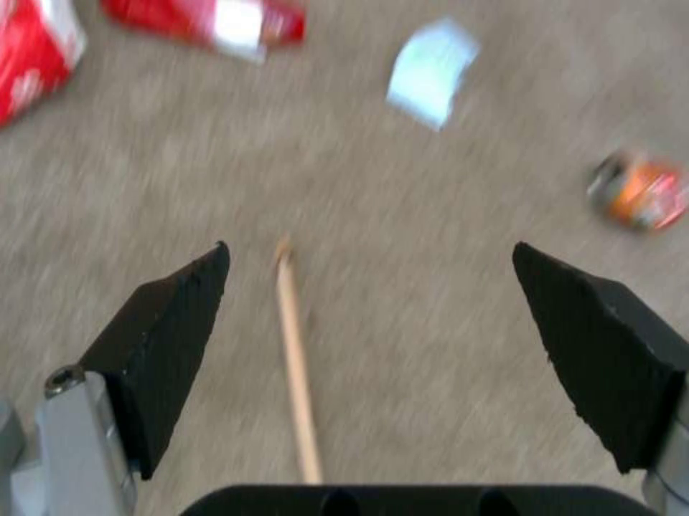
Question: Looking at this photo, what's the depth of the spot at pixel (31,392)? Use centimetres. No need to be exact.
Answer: 29 centimetres.

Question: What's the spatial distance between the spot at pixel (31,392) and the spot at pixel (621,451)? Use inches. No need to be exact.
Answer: 15 inches.

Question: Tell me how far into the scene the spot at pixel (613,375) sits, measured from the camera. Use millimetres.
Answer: 84 millimetres.

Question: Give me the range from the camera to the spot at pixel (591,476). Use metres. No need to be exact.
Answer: 0.39 metres.

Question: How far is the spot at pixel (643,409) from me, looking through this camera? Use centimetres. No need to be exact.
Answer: 8 centimetres.

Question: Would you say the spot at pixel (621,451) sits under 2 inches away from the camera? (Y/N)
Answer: N.

